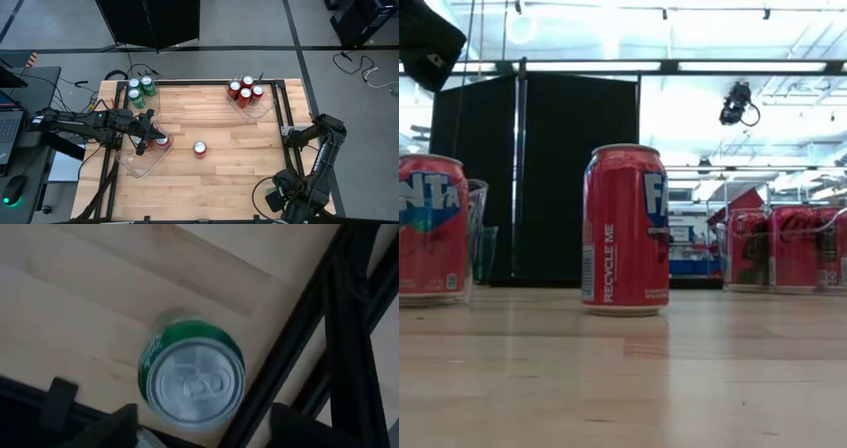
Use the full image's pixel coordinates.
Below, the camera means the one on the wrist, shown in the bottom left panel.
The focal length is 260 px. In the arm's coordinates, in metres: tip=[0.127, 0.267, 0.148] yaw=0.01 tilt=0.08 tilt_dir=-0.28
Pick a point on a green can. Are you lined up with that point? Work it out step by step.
Green can: at (194, 374)
Going straight down, the gripper lands at: (193, 379)
Offset right in the picture ≈ 0.001 m
Offset up in the picture ≈ 0.003 m
Picture right, in the arm's axes = (cos(yaw), sin(yaw)) = (cos(0.01), sin(0.01)) = (1.000, 0.010)
Picture up, in the arm's axes = (-sin(yaw), cos(yaw)) = (-0.010, 1.000)
Move = offset right · picture right + offset up · picture up = 0.001 · (1.000, 0.010) + 0.003 · (-0.010, 1.000) = (0.001, 0.003) m
Goal = tip + move = (0.127, 0.267) + (0.001, 0.003) = (0.128, 0.270) m
Length of the move = √(0.001² + 0.003²) = 0.003 m
Lined up (within 0.02 m)? 0.003 < 0.02, so yes
